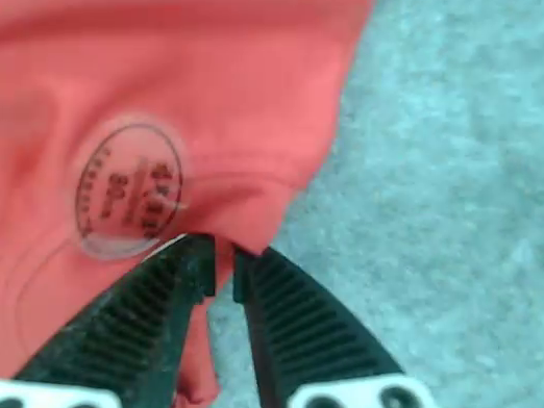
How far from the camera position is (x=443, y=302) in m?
0.155

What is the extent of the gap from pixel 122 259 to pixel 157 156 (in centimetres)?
3.6

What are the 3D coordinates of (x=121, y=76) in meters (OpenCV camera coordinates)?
(-0.037, -0.031, 0.113)

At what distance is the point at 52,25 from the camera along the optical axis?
0.104 m

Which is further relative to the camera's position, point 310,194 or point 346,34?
point 310,194

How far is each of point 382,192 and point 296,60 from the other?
0.044 m

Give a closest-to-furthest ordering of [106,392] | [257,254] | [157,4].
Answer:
1. [106,392]
2. [157,4]
3. [257,254]

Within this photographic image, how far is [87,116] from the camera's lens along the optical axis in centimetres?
11.7

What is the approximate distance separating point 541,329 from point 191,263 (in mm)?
119

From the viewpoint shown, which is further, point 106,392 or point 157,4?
point 157,4

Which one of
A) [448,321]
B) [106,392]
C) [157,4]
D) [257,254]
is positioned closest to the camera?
[106,392]

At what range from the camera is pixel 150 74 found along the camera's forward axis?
0.113 meters

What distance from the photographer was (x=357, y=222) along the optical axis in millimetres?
138

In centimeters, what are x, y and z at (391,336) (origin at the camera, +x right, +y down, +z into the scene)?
(4.0, 4.4, 16.4)

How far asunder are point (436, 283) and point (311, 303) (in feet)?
0.204

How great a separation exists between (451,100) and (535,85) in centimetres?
1.9

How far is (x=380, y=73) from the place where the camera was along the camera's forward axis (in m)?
0.113

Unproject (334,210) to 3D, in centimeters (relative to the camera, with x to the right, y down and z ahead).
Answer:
(1.7, 0.2, 13.5)

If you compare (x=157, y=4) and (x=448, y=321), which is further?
(x=448, y=321)

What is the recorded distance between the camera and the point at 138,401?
7.9cm

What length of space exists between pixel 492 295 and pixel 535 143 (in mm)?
53

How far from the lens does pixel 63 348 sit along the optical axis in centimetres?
8.7

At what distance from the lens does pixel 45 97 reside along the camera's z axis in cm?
11.4
